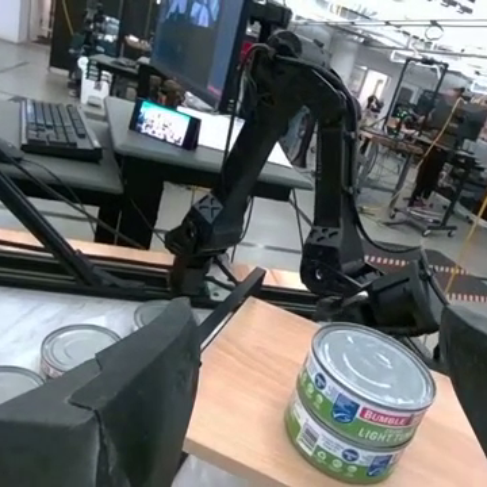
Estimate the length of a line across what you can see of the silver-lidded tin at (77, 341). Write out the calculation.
Real size ~ 8.5 cm
Endpoints: (41, 361), (104, 327)
Apparent size = sqrt((104 - 41)**2 + (361 - 327)**2) = 72 px
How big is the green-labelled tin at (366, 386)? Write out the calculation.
Real size ~ 7.0 cm
Endpoints: (308, 357), (422, 414)
Apparent size = sqrt((422 - 308)**2 + (414 - 357)**2) = 127 px
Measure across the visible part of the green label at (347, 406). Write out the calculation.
Real size ~ 7.2 cm
Endpoints: (298, 383), (411, 437)
Apparent size = sqrt((411 - 298)**2 + (437 - 383)**2) = 125 px
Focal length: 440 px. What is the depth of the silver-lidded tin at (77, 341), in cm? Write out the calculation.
Distance = focal length * real size / apparent size = 440 * 8.5 / 72 = 51.9 cm
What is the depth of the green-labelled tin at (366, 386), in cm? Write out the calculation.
Distance = focal length * real size / apparent size = 440 * 7.0 / 127 = 24.3 cm
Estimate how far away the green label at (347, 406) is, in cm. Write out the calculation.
Distance = focal length * real size / apparent size = 440 * 7.2 / 125 = 25.3 cm
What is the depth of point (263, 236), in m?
3.441
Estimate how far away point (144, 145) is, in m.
0.916
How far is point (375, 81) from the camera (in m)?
4.834
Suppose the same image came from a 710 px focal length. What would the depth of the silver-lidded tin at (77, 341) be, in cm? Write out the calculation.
Distance = focal length * real size / apparent size = 710 * 8.5 / 72 = 83.8 cm
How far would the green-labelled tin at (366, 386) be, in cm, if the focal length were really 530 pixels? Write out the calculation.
Distance = focal length * real size / apparent size = 530 * 7.0 / 127 = 29.2 cm
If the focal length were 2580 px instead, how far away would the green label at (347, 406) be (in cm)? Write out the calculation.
Distance = focal length * real size / apparent size = 2580 * 7.2 / 125 = 148.6 cm
